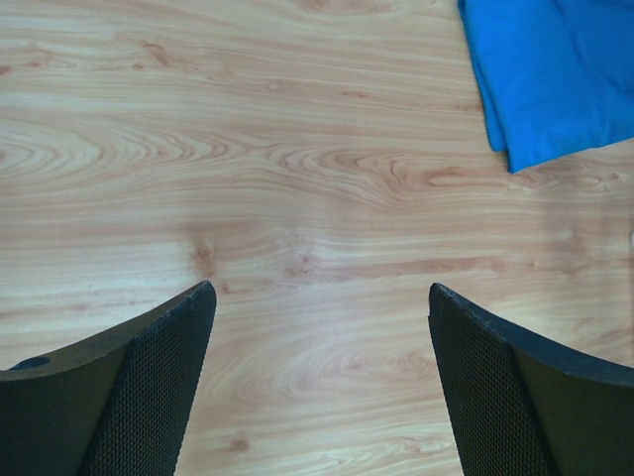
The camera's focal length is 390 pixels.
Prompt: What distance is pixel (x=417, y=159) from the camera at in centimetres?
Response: roughly 40.7 cm

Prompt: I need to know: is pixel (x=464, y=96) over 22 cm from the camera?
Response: yes

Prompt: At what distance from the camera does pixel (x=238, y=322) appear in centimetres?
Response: roughly 34.6 cm

